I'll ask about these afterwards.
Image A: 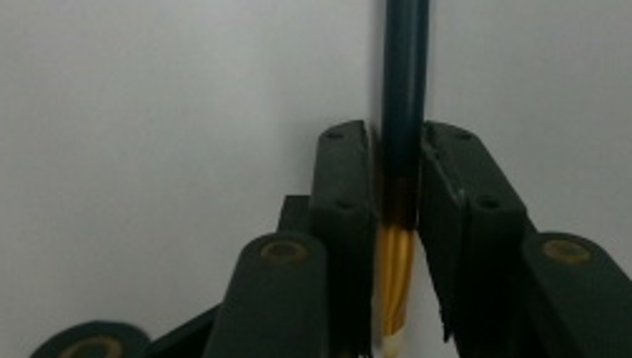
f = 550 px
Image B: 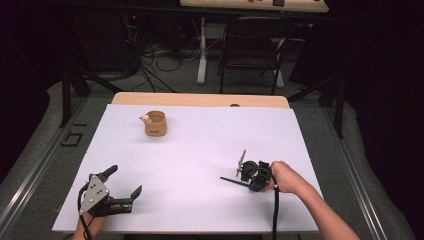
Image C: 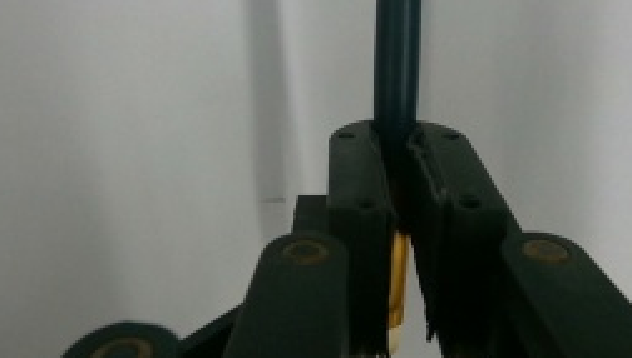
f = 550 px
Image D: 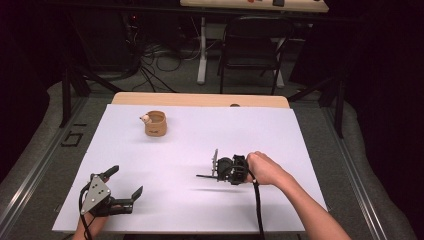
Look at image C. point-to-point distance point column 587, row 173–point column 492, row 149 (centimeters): 3
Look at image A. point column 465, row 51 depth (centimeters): 10
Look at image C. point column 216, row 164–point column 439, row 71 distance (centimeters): 6
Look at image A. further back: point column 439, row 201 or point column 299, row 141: point column 299, row 141
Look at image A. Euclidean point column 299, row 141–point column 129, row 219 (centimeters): 4
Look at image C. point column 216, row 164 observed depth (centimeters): 14
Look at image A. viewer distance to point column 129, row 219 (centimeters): 11
